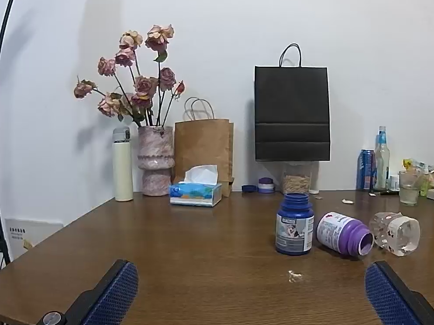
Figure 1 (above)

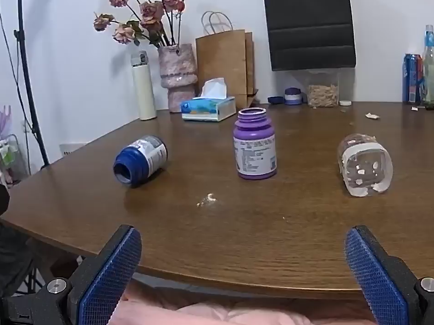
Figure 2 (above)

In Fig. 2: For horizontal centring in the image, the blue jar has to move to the right.
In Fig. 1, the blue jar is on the right.
